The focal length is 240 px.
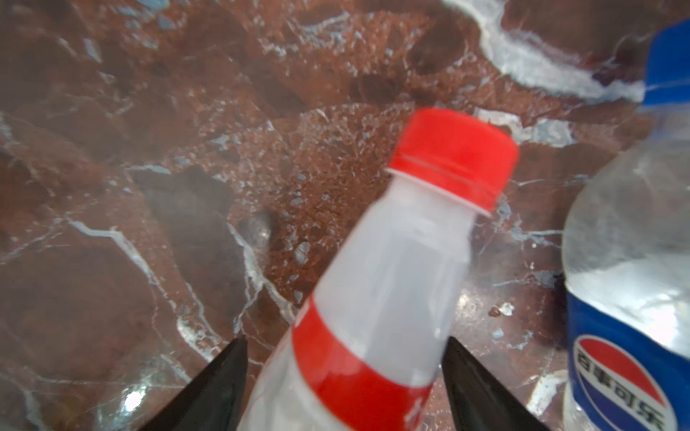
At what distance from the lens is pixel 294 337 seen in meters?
0.068

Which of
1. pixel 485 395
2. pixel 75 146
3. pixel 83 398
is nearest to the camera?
pixel 485 395

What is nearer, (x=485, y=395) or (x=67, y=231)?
(x=485, y=395)

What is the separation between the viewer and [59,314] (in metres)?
0.107

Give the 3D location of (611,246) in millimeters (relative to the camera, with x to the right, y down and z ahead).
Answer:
(78, 9, 70)

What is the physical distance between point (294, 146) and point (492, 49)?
69 millimetres

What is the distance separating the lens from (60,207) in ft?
0.305

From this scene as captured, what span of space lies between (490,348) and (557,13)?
11.6 cm

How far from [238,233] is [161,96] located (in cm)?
5.0

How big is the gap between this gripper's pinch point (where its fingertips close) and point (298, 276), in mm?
33

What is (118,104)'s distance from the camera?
0.270 ft

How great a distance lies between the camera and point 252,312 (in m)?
0.104

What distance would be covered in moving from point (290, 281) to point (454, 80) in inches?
3.54

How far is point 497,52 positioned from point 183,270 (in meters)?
0.135

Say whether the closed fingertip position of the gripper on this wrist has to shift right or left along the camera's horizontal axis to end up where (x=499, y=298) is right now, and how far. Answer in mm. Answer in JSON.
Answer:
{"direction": "right", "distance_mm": 65}

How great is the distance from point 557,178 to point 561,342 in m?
0.069

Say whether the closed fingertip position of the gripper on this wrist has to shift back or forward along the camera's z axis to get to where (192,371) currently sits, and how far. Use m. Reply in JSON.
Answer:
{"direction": "forward", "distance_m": 0.020}

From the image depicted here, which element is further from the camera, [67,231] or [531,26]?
[67,231]

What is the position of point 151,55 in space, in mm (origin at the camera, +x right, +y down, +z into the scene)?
(-62, -48, 78)

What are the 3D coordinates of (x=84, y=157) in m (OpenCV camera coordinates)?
(-0.094, -0.019, 0.087)

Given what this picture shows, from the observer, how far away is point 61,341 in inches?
4.38

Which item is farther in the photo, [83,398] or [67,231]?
[83,398]

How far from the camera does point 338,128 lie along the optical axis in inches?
3.25

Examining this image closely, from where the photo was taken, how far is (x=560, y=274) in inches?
3.76

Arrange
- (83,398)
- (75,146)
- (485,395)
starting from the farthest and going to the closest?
(83,398), (75,146), (485,395)

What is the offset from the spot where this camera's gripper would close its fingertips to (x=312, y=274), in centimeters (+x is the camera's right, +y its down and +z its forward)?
(-1.2, -2.8, 0.4)

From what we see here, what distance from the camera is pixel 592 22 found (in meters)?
0.072
